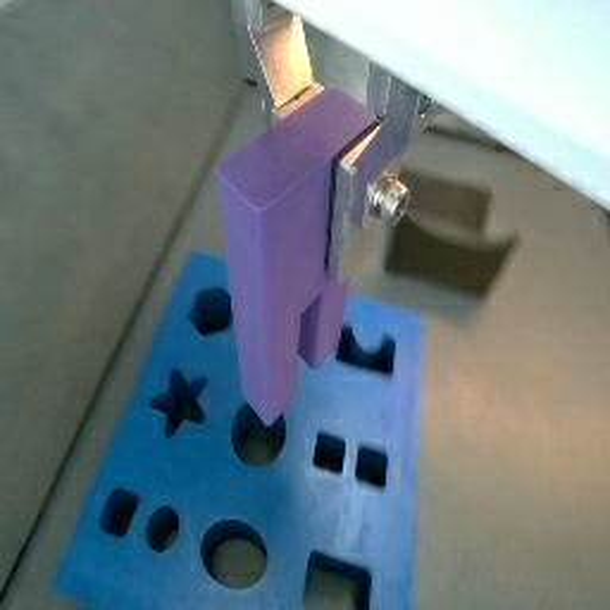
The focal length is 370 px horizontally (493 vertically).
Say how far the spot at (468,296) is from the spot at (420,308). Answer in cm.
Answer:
About 6.0 cm.
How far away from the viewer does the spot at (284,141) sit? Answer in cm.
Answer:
About 12.5 cm.
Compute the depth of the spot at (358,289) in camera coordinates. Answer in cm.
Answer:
About 41.9 cm.
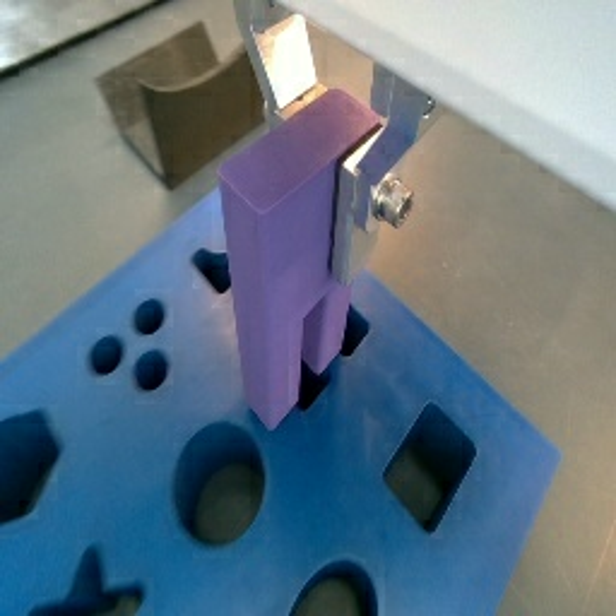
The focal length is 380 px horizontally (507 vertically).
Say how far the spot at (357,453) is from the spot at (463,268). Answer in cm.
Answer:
About 17.1 cm.
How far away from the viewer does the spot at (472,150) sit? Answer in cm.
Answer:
About 35.7 cm.
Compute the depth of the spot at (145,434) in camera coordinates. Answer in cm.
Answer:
About 18.0 cm.
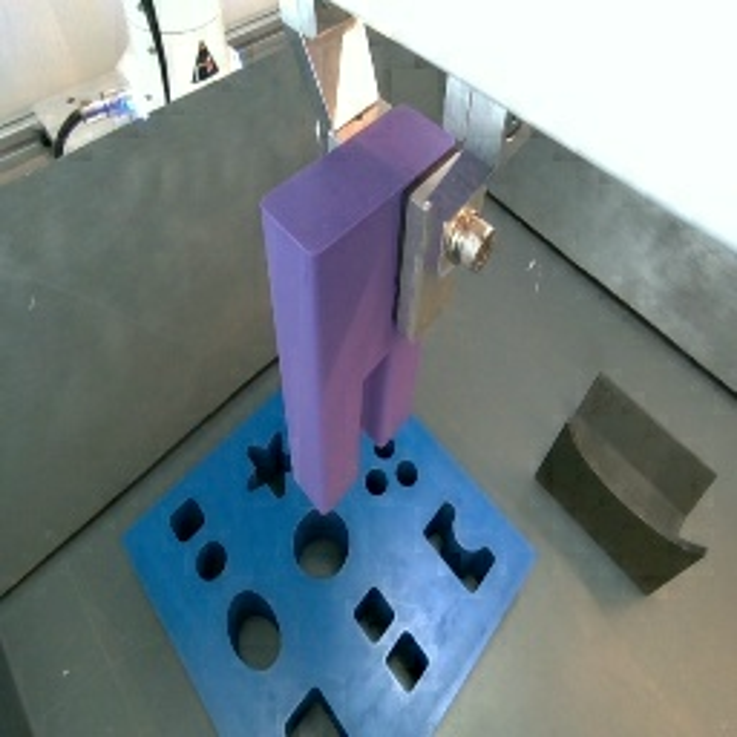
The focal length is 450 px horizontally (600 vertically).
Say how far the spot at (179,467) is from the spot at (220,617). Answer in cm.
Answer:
About 13.9 cm.
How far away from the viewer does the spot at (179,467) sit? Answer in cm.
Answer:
About 41.9 cm.
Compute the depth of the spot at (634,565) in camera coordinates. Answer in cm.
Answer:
About 38.5 cm.
